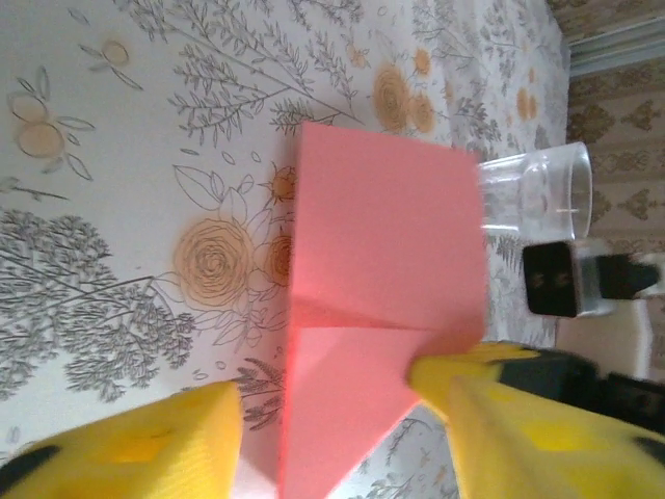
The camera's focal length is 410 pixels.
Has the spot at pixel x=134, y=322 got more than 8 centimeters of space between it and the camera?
yep
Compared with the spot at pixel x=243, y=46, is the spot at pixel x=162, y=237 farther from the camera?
nope
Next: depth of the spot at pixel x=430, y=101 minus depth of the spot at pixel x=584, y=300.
11.9 centimeters
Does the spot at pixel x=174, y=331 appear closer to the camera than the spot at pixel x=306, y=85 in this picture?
yep
